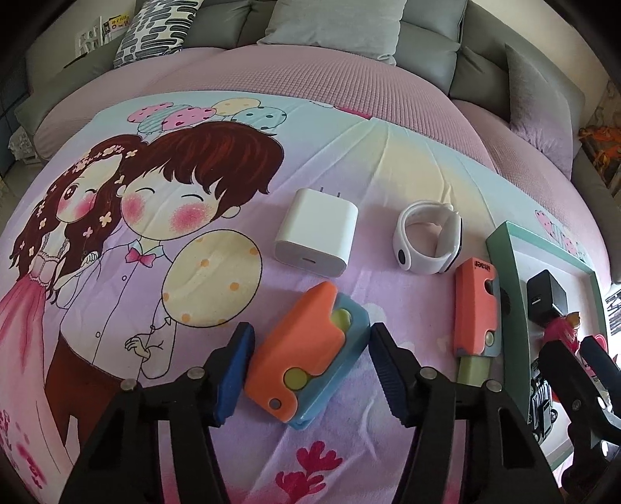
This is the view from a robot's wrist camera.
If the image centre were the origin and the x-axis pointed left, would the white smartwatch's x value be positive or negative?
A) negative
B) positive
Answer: A) negative
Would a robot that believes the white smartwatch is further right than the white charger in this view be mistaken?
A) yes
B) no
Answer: B) no
